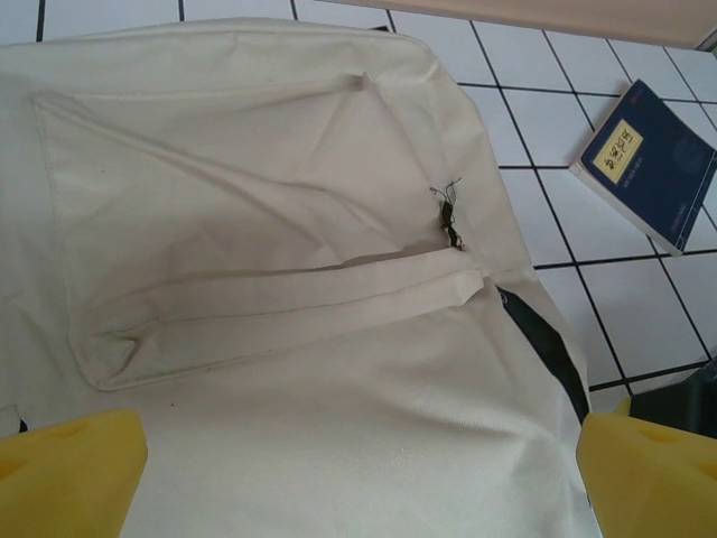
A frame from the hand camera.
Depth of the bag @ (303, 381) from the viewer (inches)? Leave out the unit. 10
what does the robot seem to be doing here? It looks like it's getting ready to handle the cream fabric item, maybe a bag, lying in front of it.
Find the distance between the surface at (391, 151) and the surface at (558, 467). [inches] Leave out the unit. 9
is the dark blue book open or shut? shut
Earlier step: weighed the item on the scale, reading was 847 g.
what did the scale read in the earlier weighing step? The scale read 847 g.
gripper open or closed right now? open
